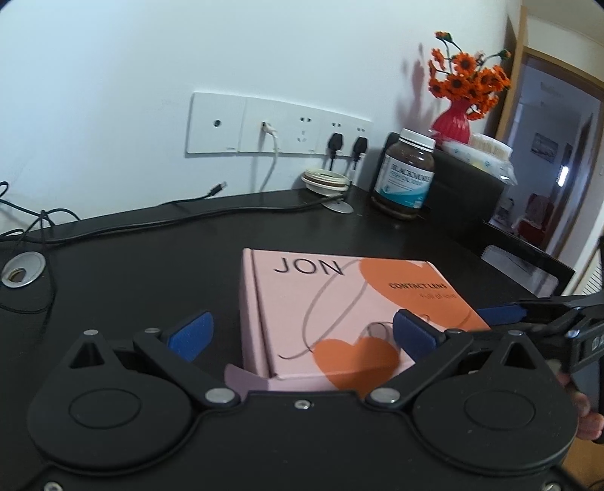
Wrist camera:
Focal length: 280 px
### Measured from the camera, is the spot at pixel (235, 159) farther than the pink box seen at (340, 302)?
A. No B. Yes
B

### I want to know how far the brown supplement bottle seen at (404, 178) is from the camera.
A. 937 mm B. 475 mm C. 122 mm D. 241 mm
B

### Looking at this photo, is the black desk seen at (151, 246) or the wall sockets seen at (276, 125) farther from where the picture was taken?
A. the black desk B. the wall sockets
B

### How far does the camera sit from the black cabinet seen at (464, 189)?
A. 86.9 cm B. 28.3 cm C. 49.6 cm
C

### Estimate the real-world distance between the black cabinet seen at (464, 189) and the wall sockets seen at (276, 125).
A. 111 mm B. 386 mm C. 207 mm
B

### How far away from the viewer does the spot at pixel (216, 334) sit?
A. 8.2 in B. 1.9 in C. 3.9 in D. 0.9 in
A

